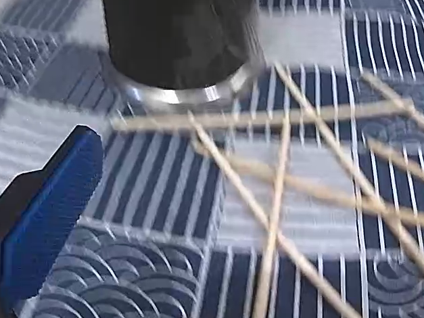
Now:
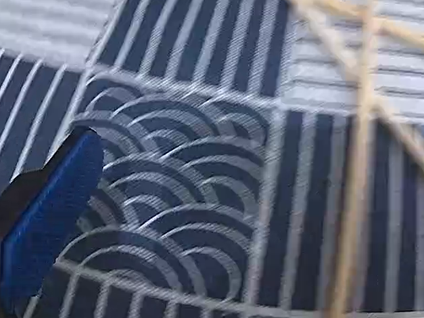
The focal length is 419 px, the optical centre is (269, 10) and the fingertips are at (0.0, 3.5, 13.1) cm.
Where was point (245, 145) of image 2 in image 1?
[184, 274]
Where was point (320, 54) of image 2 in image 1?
[241, 206]
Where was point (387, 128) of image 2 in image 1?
[292, 261]
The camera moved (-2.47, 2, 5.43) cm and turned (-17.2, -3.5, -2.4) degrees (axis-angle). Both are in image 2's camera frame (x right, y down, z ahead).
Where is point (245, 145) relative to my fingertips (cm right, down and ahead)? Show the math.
In image 1: (184, 274)
Lens distortion: too large to triangulate
Estimated depth: about 13.6 cm
Right of the camera: about -0.8 cm
Down from the camera: about 4.6 cm
From the fingertips = (right, down, depth) - fingertips = (-0.8, 4.6, 13.6) - (0.0, 3.5, 13.1) = (-0.8, 1.1, 0.5) cm
Would the fingertips close on that exact spot? maybe
